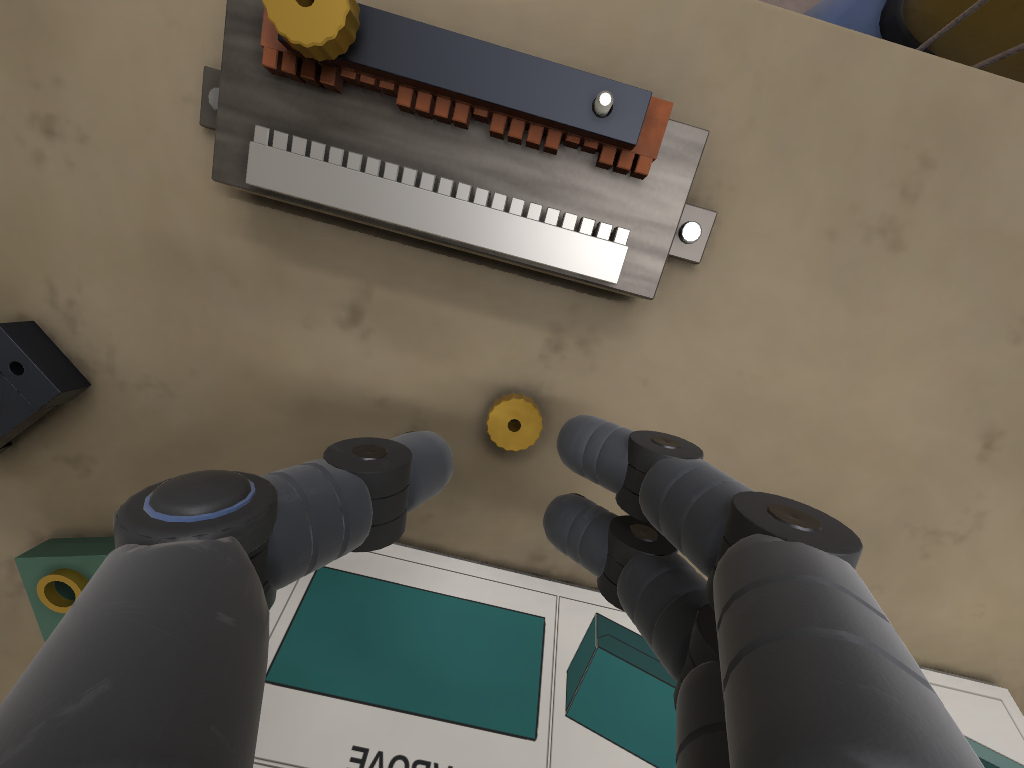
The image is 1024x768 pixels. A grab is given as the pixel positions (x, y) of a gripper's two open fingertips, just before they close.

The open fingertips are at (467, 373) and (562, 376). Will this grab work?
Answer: No

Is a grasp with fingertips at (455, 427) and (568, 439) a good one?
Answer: Yes

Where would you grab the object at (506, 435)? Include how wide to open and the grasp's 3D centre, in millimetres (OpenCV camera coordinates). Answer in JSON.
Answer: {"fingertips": [[467, 416], [560, 419]], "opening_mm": 48, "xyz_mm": [1, 18, 219]}

